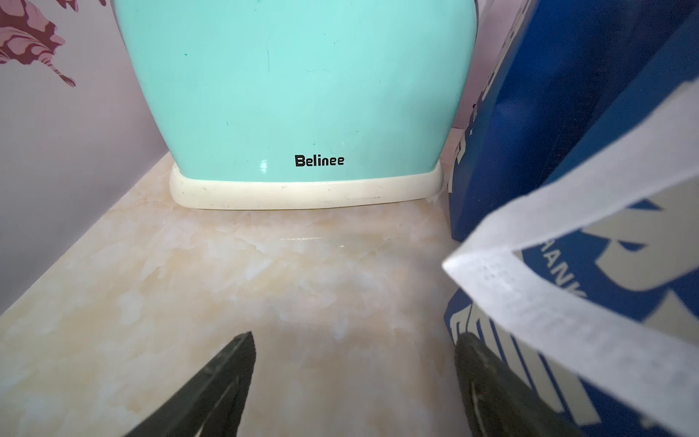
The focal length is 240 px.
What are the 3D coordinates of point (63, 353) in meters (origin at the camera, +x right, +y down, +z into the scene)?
(-0.179, 0.083, 0.152)

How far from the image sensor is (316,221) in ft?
0.775

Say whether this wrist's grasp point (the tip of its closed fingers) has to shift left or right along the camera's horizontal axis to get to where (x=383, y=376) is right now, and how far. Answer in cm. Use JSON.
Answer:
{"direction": "right", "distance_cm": 2.1}

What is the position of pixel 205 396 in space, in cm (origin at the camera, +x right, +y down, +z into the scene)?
(-4.0, 4.7, 6.6)

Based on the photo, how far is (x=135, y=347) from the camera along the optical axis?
157 millimetres

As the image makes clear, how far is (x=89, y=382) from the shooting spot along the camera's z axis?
0.143 meters

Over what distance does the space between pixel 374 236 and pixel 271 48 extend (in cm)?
15.9

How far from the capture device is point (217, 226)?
0.224m

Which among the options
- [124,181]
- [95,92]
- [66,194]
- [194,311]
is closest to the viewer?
[194,311]

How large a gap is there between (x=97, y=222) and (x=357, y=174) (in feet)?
0.770

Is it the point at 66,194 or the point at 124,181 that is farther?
the point at 124,181

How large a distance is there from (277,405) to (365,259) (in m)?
0.112

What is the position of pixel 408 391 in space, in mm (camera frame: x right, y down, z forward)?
(36, 108, 156)

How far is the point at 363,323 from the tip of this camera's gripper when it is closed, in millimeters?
90

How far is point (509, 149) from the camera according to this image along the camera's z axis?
0.169m

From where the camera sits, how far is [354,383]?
0.156 m

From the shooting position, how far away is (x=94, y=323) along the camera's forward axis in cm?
16.4

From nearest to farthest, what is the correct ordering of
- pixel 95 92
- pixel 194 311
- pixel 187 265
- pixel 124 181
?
pixel 194 311 < pixel 187 265 < pixel 95 92 < pixel 124 181

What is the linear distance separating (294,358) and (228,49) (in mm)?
188

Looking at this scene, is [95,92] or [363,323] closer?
[363,323]

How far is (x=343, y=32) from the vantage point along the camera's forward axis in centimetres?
15.0

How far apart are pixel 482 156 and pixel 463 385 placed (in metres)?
0.145

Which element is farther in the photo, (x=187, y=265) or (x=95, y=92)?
(x=95, y=92)

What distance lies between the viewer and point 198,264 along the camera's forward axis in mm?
199

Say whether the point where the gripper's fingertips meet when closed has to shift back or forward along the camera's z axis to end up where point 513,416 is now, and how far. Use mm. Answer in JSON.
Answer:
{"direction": "back", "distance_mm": 31}

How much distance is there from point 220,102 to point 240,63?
0.030m

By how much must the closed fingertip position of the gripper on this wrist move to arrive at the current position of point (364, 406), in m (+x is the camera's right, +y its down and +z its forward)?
(0.007, 0.062, 0.053)
